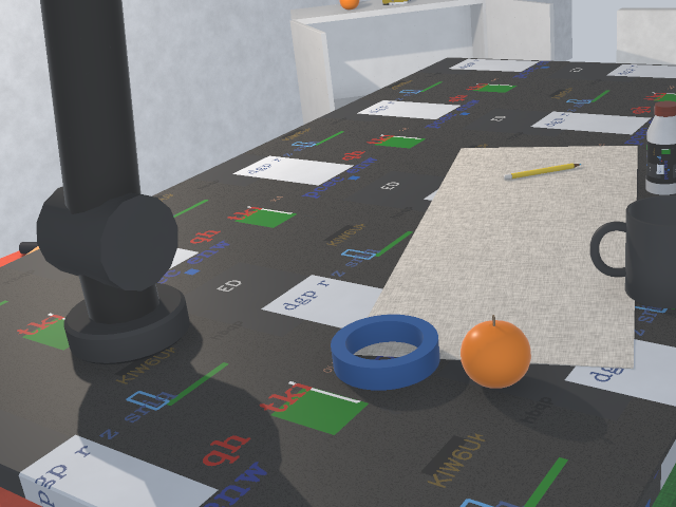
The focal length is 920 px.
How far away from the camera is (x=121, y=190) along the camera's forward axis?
923 mm

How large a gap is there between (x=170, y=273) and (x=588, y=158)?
64.6cm

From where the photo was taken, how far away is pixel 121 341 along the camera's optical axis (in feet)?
3.09

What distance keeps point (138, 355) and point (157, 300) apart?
0.226 feet

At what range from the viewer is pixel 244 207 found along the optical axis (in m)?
1.35

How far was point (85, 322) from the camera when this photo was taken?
3.196 ft

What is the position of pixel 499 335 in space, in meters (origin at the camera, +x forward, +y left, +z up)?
(0.805, -0.142, -0.072)

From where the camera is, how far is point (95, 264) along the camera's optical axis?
0.91 meters

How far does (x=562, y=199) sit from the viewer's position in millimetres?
1233

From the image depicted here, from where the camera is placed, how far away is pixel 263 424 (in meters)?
0.82

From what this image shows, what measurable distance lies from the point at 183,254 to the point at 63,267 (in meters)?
0.26

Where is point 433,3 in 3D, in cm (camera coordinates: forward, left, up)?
(275.8, -28.8, 75.3)

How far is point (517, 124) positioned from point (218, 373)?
862 millimetres

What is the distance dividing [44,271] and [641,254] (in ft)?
2.45

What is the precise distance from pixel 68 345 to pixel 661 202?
0.66 m

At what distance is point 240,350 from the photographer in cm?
95.3

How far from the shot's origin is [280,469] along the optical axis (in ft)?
2.49

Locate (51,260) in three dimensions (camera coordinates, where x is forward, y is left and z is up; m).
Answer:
(0.966, 0.299, -0.007)
